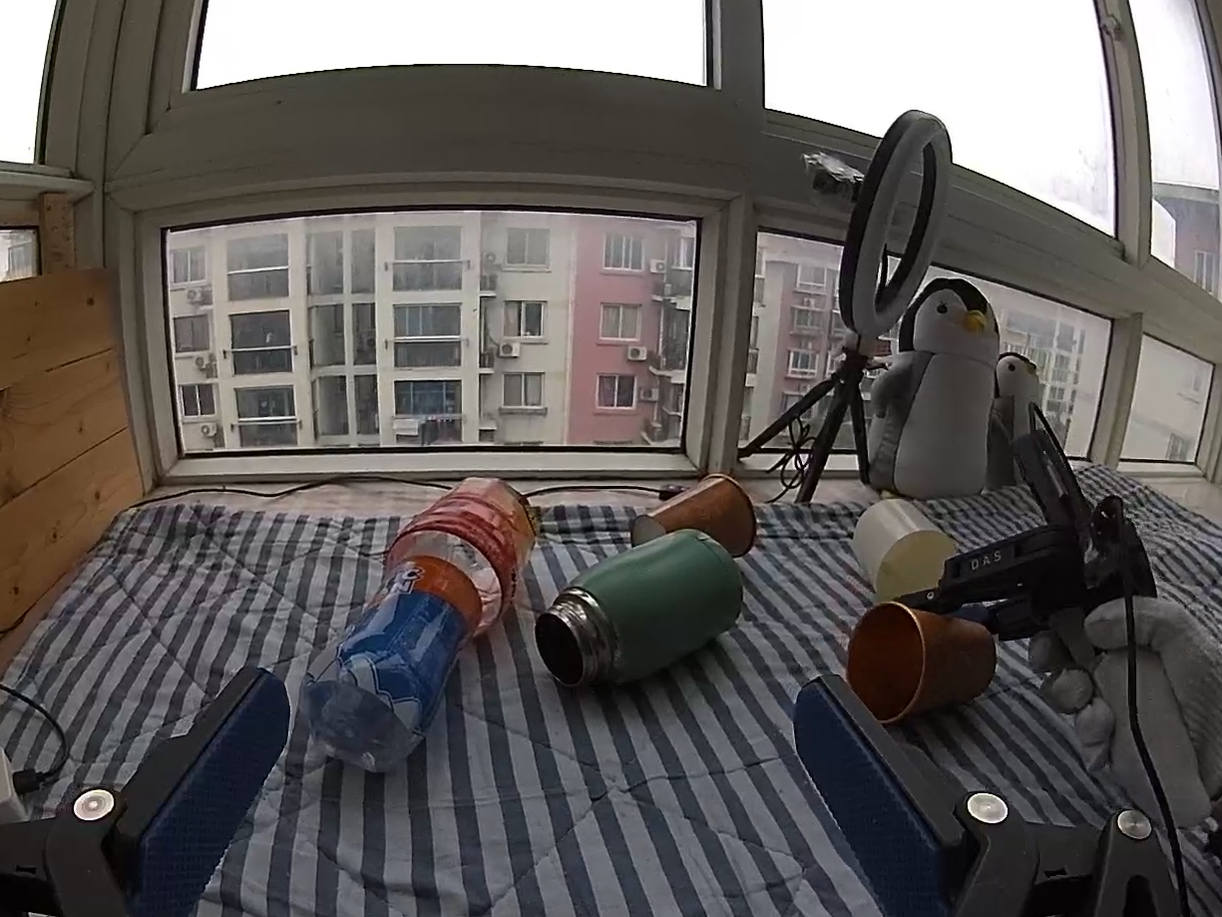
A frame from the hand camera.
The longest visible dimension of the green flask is 132 mm.
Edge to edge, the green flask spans 72 mm.
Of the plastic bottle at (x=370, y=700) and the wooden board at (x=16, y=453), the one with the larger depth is the wooden board.
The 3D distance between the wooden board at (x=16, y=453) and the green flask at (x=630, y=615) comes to 504 mm.
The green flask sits 330 mm from the camera.
